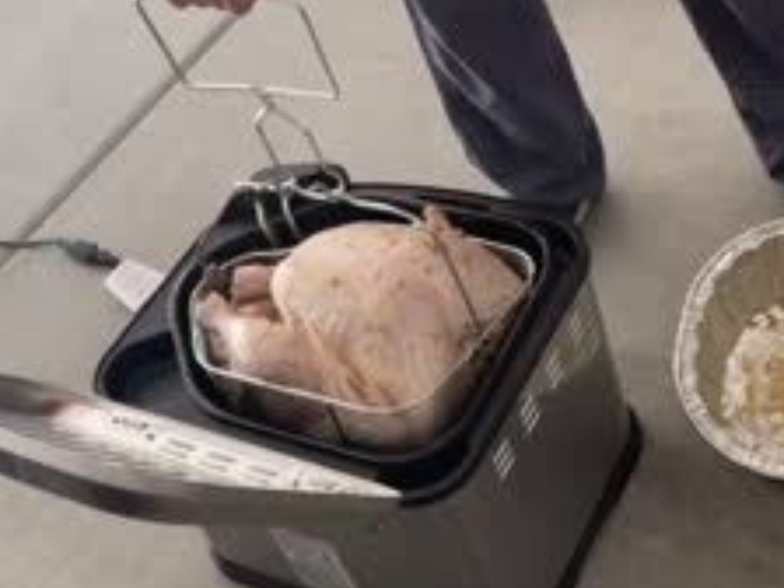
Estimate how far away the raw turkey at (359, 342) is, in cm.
102.7
